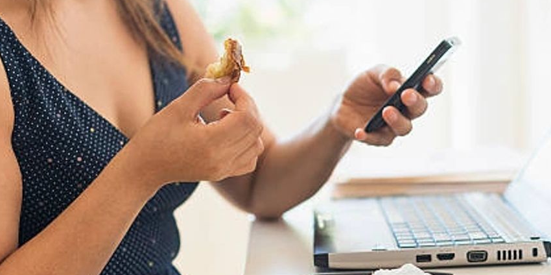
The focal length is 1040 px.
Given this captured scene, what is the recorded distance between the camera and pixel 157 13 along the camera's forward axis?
139cm

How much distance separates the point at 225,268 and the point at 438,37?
895 millimetres

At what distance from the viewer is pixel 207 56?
1.45m

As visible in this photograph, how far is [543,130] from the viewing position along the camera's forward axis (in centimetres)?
255

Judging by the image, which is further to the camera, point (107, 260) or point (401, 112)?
point (401, 112)

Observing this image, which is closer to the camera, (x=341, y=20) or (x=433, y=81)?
(x=433, y=81)

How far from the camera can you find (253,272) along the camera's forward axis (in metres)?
1.10

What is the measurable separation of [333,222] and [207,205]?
0.98 m

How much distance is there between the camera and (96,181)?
99cm

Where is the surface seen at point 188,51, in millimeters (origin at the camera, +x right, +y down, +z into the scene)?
(-119, -118, 1426)

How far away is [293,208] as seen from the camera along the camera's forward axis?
1408 millimetres

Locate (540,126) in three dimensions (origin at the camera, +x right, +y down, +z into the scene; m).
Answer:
(0.65, -0.03, 2.57)

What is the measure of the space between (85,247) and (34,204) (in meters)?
0.14

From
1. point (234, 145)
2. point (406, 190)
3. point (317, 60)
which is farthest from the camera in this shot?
point (317, 60)

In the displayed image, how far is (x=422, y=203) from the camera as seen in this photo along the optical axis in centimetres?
133

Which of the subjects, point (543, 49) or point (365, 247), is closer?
point (365, 247)

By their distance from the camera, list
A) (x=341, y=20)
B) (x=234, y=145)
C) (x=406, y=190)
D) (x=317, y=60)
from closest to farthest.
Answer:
(x=234, y=145) → (x=406, y=190) → (x=317, y=60) → (x=341, y=20)

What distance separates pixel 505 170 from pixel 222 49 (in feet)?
4.77

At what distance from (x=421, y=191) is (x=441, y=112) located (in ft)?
4.35

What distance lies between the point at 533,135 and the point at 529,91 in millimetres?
112

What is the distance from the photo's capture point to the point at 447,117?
2727 mm

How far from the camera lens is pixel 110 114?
120 cm

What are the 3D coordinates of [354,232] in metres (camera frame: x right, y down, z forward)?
(0.09, 0.11, 1.17)
